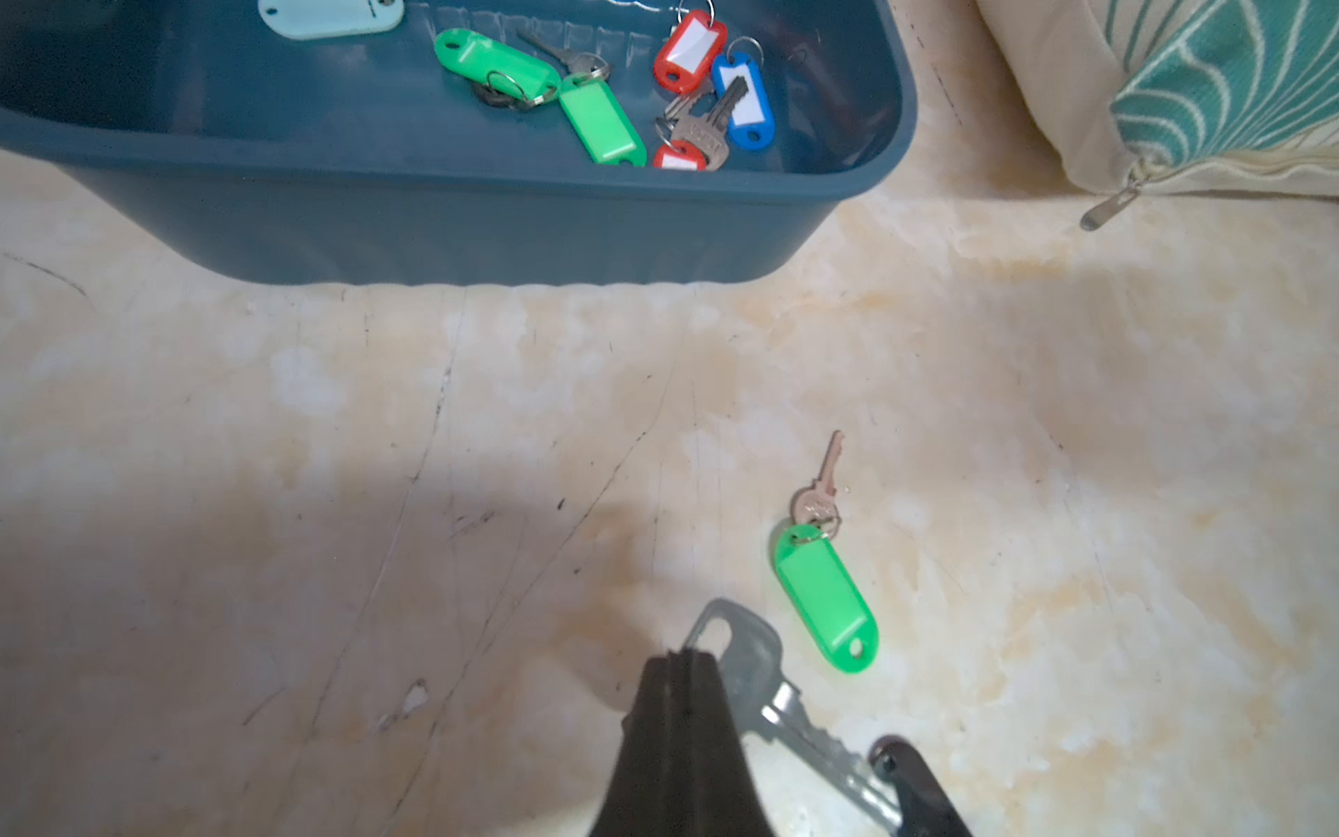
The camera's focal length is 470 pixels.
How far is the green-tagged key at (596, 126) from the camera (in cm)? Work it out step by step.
True size ~ 2.2 cm
Edge pixels: (579, 137), (623, 111)
Size in pixels = sqrt((623 - 579)**2 + (137 - 111)**2) = 51 px
Depth = focal length * true size / size in pixels = 470 * 2.2 / 51 = 20.3 cm
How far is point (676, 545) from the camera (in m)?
0.157
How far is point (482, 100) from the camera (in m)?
0.185
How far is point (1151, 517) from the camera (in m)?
0.209
